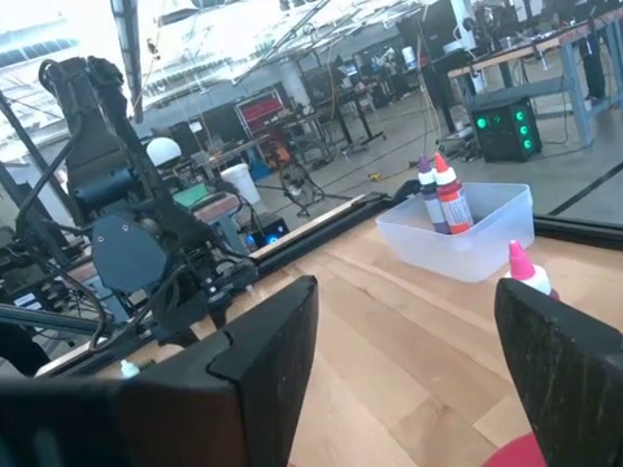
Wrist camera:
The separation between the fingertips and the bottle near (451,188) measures 40 cm.
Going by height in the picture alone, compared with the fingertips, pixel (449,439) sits lower.
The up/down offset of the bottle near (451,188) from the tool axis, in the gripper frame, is 7 cm down.
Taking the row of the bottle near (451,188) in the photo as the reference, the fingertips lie below it.
